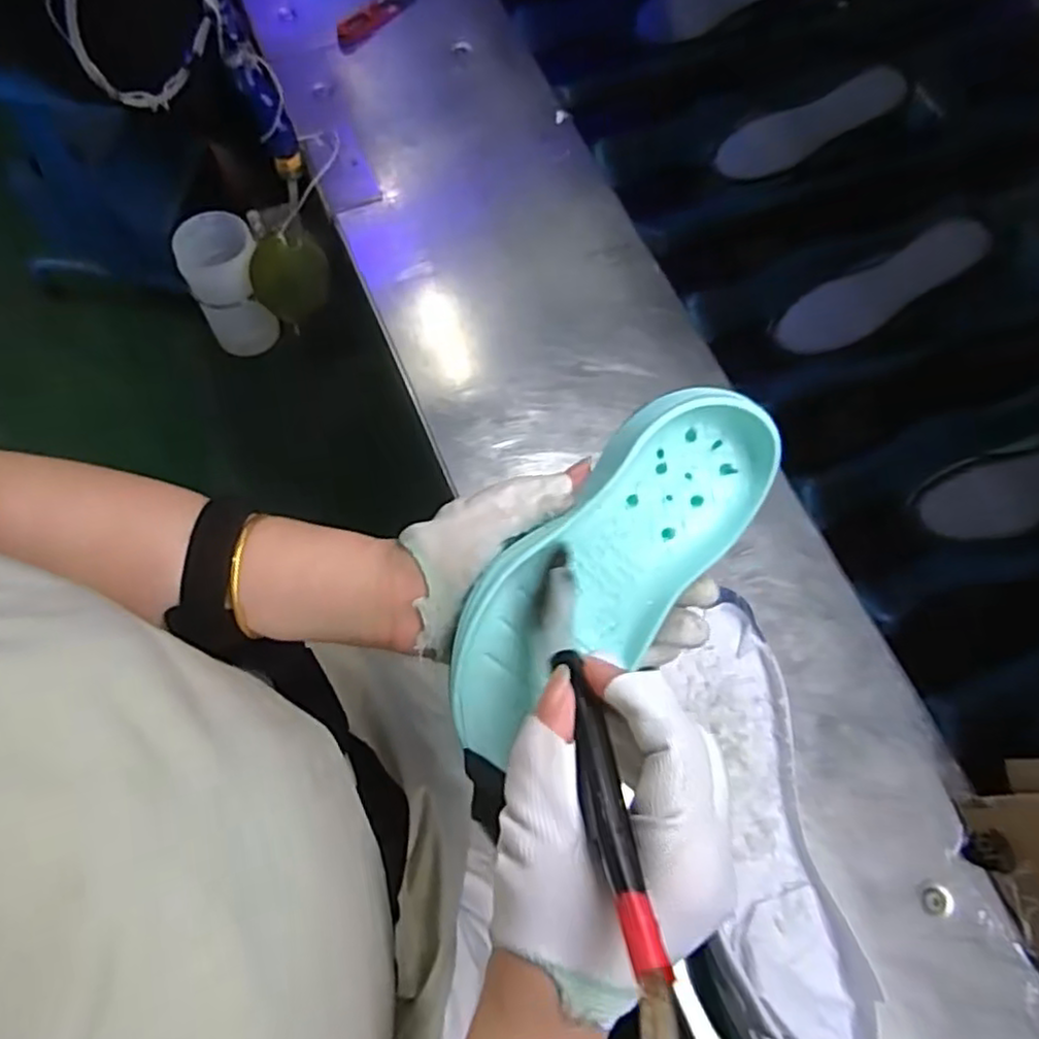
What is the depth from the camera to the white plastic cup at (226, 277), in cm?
70.5
